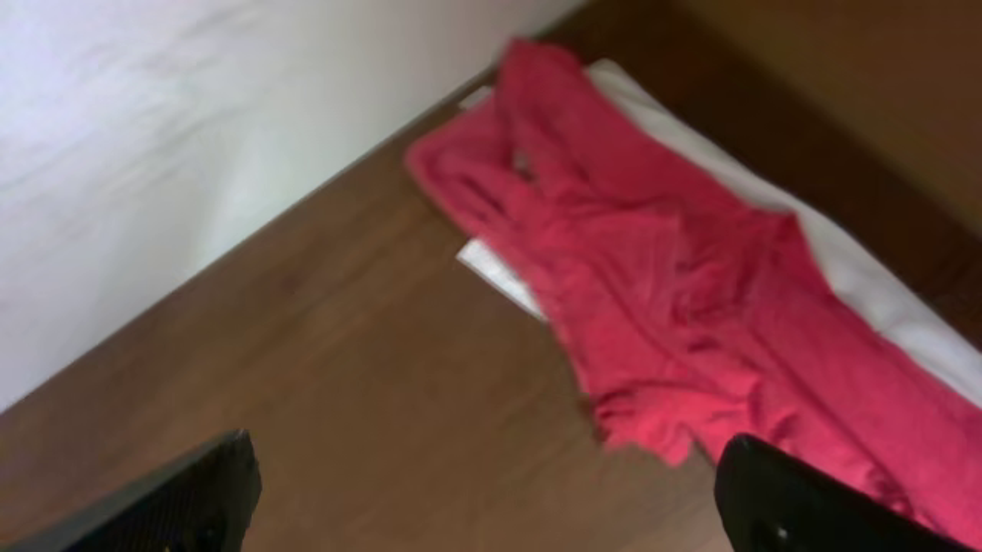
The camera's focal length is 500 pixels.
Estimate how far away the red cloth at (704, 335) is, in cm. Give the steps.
True span: about 21.4 cm
Edge pixels: (607, 430), (803, 241)
Span in pixels = sqrt((803 - 607)^2 + (430 - 241)^2) = 272 px
Distance from the camera = focal length * true span / span in pixels = 500 * 21.4 / 272 = 39.3 cm
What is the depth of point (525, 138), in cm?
44.1
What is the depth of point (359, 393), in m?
0.420
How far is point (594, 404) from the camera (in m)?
0.386
